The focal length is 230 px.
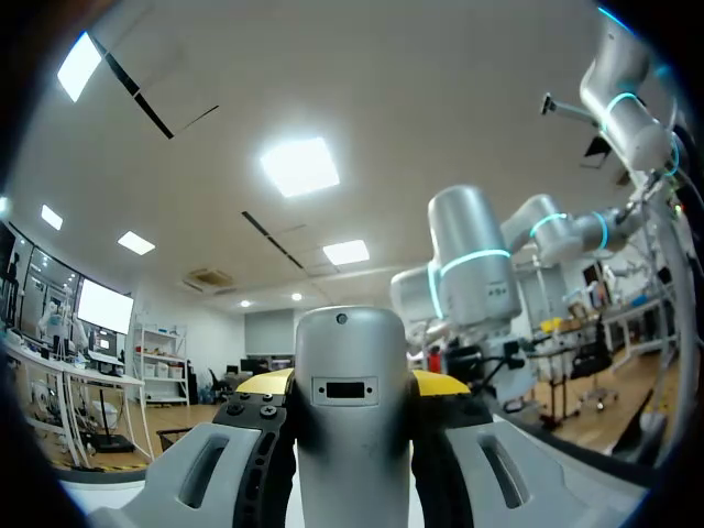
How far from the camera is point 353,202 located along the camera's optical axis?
255.9cm

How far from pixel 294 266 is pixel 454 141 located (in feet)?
10.088

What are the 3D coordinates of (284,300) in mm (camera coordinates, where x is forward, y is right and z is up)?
(5038, -1641, -643)

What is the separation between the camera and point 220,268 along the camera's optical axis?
11.689 ft

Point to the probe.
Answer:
(352, 407)

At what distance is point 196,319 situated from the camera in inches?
169.70

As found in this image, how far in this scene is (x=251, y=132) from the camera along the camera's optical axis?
1498 millimetres

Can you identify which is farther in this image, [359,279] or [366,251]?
[359,279]

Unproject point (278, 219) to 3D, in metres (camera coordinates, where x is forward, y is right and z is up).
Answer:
(2.641, -0.943, 0.633)

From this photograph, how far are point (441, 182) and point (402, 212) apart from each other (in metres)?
0.668

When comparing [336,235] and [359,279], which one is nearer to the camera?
[336,235]

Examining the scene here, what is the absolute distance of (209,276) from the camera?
376.7cm

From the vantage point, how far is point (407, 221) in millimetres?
2983

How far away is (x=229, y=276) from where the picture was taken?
3856 millimetres

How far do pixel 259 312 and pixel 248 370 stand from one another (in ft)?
4.840

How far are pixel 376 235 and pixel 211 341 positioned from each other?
447.0 cm

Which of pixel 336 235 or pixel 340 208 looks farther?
pixel 336 235

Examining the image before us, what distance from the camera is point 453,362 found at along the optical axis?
22.4 centimetres
